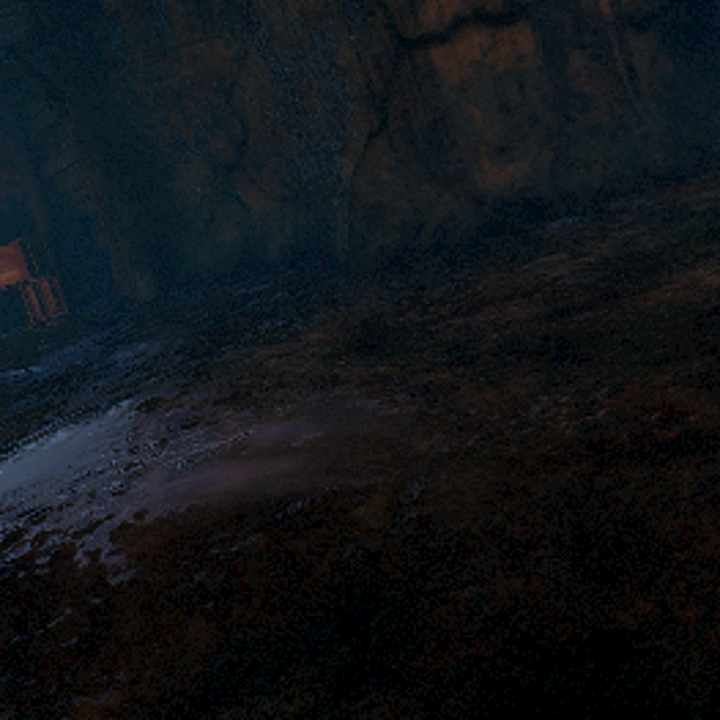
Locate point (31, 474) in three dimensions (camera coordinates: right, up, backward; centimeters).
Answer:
(-137, -46, -364)

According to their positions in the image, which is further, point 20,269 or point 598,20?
point 20,269

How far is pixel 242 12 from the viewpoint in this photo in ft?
27.5

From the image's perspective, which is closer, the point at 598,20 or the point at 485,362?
the point at 485,362

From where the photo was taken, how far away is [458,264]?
6.30 m

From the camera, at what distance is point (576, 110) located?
7206mm

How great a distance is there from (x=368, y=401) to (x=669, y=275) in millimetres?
1580

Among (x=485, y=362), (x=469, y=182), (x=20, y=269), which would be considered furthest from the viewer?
(x=20, y=269)

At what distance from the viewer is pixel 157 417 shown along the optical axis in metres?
4.11

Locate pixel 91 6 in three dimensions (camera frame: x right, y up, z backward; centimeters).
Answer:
(-353, 465, -1072)

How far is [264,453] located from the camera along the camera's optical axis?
10.4ft

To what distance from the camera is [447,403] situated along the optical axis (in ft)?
10.8

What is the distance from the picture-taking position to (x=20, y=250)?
12445mm

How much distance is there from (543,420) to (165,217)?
31.8 ft

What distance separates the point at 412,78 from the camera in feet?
22.1

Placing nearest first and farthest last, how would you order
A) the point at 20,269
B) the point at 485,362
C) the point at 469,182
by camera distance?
1. the point at 485,362
2. the point at 469,182
3. the point at 20,269

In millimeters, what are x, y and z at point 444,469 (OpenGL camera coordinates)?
(240, -306, -2707)

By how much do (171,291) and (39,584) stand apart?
9.20 m

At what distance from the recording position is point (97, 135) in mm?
10865

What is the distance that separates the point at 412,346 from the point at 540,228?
8.56ft

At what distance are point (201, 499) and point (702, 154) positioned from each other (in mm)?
5681

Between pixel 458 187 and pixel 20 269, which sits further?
pixel 20 269

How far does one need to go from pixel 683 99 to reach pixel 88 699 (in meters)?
7.71
